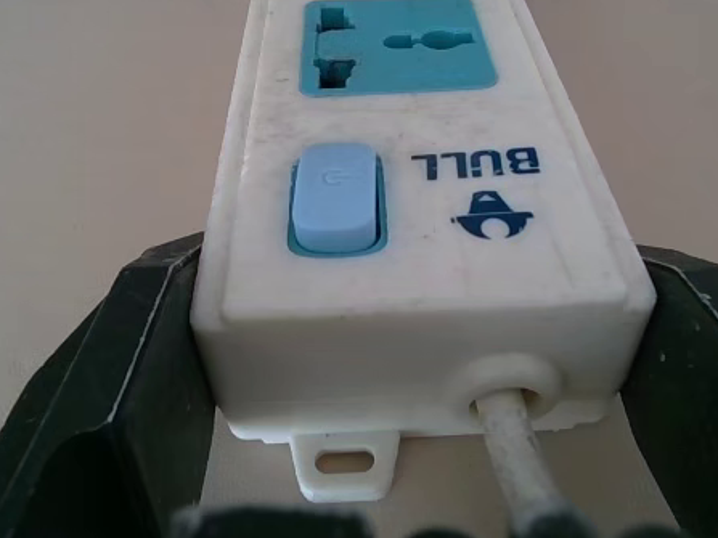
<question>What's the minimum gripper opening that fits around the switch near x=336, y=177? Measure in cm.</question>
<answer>1.1 centimetres</answer>
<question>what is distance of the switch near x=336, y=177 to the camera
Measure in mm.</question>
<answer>83 millimetres</answer>
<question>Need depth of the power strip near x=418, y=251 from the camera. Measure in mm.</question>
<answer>77 millimetres</answer>
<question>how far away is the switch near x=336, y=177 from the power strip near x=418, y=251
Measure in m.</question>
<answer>0.015 metres</answer>
